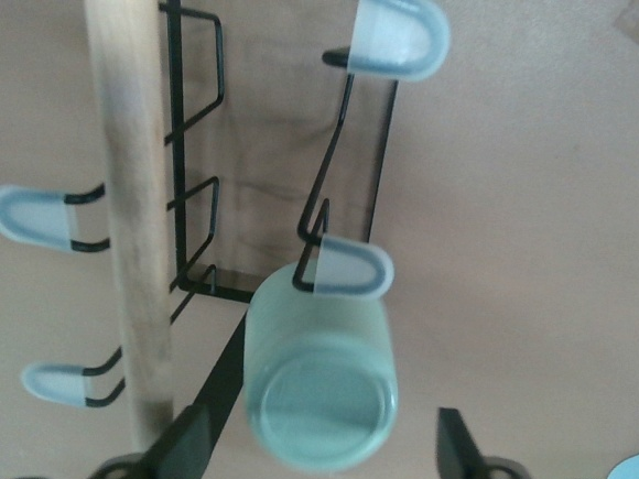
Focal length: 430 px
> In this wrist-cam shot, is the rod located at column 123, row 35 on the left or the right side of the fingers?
From what I can see, left.
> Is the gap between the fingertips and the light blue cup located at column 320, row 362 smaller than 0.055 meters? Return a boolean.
true
